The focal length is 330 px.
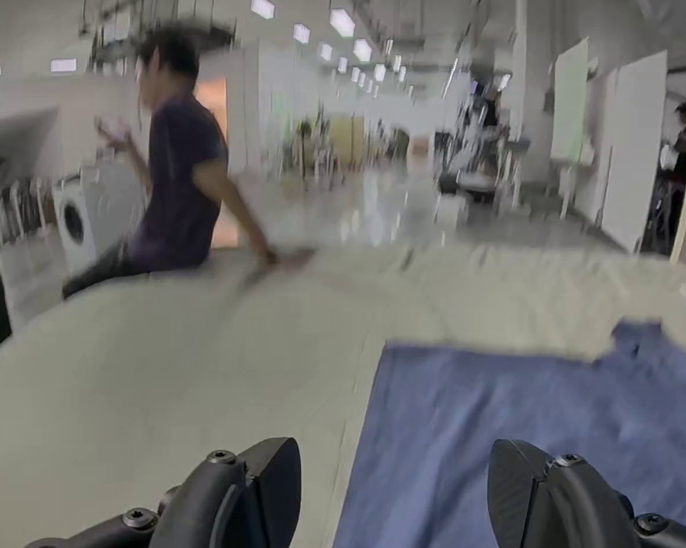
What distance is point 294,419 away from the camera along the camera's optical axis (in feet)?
1.267

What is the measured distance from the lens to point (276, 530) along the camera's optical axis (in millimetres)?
79

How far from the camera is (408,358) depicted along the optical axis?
0.480 metres

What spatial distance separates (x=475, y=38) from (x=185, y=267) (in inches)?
289.12

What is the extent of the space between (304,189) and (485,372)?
5.061 m

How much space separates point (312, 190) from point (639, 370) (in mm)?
5027

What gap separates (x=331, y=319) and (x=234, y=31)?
316.00 inches

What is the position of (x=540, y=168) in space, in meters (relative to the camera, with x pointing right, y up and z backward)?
(3.083, 1.763, -4.488)

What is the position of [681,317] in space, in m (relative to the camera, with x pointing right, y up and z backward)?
(0.774, -0.088, -0.484)

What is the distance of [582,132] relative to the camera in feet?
9.268

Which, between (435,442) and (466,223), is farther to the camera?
(466,223)

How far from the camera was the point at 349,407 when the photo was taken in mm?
399

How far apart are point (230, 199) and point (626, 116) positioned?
3378 mm

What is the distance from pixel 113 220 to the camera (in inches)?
85.49

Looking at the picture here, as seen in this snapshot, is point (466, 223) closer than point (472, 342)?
No

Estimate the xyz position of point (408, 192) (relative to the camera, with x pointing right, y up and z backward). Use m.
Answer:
(0.918, 1.189, -4.623)

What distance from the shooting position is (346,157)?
684.7 cm

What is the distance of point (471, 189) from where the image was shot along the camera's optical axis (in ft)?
12.080

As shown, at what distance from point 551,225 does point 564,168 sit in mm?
1298

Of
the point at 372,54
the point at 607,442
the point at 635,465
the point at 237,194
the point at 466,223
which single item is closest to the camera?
the point at 635,465

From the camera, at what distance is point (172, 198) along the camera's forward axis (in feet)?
2.605

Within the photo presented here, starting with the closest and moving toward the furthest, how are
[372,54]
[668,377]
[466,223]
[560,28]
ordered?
[668,377] < [466,223] < [560,28] < [372,54]

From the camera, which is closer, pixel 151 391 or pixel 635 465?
pixel 635 465
